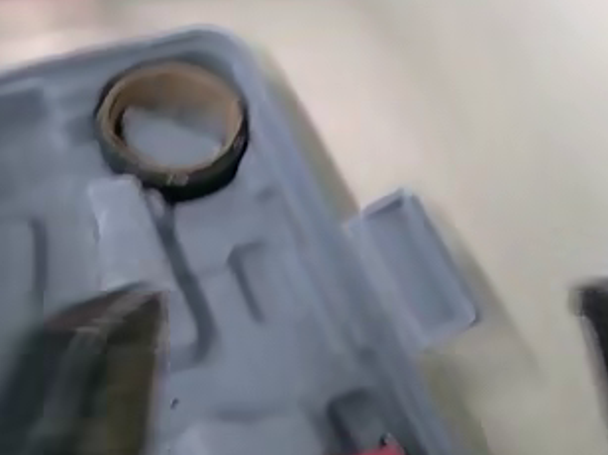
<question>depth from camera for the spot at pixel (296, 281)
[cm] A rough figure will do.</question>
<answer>I'd say 20 cm.</answer>
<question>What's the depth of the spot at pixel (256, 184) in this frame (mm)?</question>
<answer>Maybe 215 mm.</answer>
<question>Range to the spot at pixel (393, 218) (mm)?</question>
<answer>It's about 211 mm away.</answer>
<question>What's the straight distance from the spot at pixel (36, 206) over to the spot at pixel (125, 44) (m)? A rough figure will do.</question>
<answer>About 0.05 m apart.</answer>
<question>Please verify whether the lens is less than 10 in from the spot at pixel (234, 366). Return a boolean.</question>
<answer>true</answer>
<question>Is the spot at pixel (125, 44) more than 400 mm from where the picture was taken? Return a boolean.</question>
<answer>false</answer>
